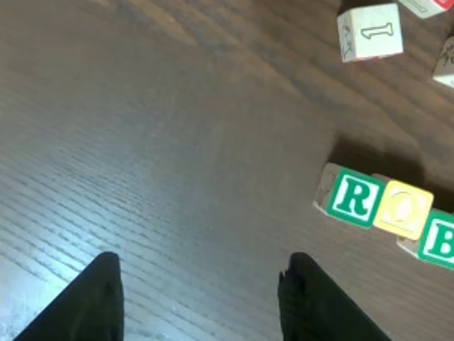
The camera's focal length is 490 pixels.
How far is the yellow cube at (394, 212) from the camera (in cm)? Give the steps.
Physical span ≈ 3.0 cm
Edges: (388, 231), (404, 184)
Apparent span = √((404 − 388)² + (231 − 184)²) = 50 px
Depth = focal length × physical span / apparent span = 490 × 3.0 / 50 = 29.4 cm
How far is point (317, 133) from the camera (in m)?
0.323
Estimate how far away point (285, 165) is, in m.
0.322
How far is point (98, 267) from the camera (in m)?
0.085
